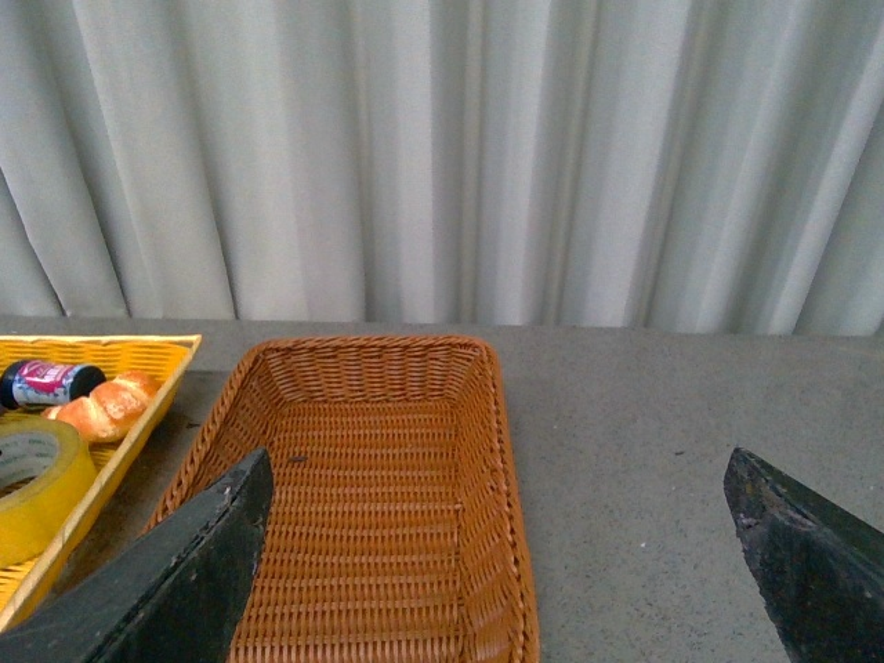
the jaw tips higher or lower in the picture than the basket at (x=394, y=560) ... higher
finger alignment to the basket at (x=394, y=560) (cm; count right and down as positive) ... [-4.4, 27.2]
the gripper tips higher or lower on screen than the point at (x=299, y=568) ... higher
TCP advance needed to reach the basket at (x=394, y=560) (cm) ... 19.0
